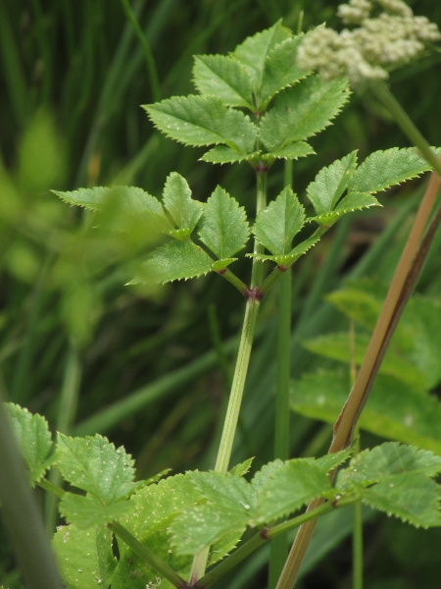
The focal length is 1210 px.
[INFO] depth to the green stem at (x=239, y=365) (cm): 41.5
